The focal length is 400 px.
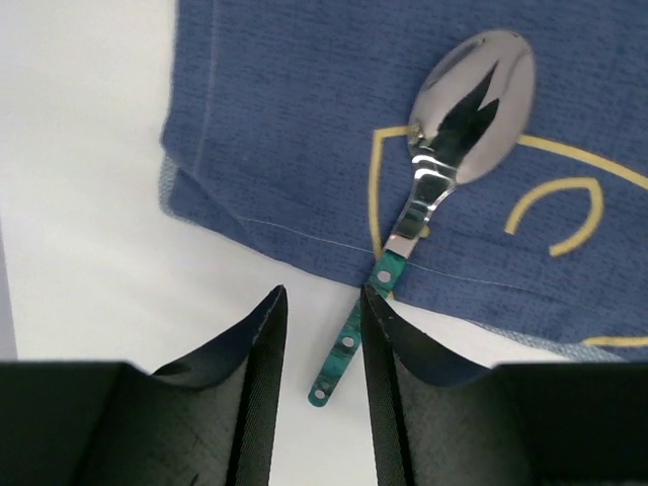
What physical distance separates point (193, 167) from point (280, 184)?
0.05 metres

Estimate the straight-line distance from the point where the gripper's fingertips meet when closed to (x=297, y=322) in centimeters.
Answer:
8.6

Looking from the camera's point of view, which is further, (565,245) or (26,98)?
(26,98)

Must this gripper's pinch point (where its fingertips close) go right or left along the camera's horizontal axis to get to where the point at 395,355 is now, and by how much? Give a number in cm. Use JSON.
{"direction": "right", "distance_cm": 1.7}

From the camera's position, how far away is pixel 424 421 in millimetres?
64

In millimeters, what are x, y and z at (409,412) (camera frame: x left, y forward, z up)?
(-16, 75, -32)

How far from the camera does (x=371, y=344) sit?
0.434ft

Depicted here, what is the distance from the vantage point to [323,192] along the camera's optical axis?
0.19 m

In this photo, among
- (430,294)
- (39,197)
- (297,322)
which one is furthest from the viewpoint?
(39,197)

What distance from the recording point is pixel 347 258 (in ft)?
0.66

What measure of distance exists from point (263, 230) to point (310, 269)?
0.03m

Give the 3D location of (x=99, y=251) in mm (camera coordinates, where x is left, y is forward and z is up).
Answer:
(154, 266, -4)

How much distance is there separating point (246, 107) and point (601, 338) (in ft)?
0.64

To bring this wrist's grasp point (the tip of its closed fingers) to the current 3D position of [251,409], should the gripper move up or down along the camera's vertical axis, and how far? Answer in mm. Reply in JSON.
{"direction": "down", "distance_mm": 20}

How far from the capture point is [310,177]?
19.4 cm

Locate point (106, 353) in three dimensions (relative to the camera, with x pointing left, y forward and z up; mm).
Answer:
(171, 304, -83)

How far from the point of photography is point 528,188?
0.16 meters

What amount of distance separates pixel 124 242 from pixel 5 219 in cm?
11.1

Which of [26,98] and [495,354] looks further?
[26,98]

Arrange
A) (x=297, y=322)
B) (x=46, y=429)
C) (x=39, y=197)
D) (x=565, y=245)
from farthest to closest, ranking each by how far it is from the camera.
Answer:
1. (x=39, y=197)
2. (x=297, y=322)
3. (x=565, y=245)
4. (x=46, y=429)

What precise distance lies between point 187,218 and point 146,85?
0.240ft

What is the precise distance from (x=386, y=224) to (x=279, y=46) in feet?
0.31

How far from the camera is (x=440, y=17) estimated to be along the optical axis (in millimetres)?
152

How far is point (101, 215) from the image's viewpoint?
9.96 inches

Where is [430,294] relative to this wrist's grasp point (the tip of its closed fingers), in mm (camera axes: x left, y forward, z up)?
(-52, 43, -6)

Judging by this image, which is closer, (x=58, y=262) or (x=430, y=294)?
(x=430, y=294)

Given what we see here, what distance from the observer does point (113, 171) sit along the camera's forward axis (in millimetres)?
237
